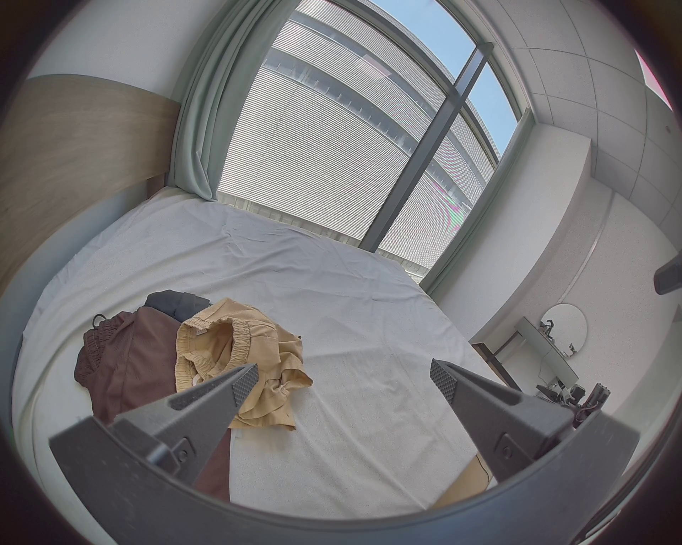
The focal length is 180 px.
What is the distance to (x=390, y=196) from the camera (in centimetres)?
150.9

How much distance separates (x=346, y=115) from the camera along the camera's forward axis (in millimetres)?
1005

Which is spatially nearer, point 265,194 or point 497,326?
point 265,194

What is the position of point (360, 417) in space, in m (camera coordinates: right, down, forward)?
(0.047, 0.352, 0.375)

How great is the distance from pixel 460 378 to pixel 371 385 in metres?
0.492

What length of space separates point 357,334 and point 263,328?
0.402 m

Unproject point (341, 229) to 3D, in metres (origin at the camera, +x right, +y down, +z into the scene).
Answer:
(0.006, -0.374, 1.547)

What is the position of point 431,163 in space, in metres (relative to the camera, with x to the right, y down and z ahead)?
(0.783, -0.950, 1.345)

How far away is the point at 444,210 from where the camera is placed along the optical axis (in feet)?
5.529

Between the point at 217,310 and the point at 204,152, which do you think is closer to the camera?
the point at 217,310

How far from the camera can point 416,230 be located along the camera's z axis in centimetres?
171.2

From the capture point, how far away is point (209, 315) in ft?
1.064

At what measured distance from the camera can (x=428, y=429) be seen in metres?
0.401

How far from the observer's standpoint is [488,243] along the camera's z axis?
1687mm

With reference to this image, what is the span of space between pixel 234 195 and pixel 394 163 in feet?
4.097

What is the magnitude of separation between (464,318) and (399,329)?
1.521 meters

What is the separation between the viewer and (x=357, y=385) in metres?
0.453

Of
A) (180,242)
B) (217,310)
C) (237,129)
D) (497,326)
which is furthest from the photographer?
(497,326)

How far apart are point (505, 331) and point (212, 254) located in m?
3.008

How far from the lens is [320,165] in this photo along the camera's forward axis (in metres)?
1.165

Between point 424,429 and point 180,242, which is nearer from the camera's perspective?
point 424,429

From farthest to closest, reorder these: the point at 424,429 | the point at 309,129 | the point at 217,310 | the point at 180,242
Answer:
1. the point at 309,129
2. the point at 180,242
3. the point at 424,429
4. the point at 217,310

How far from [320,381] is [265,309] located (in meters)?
0.256
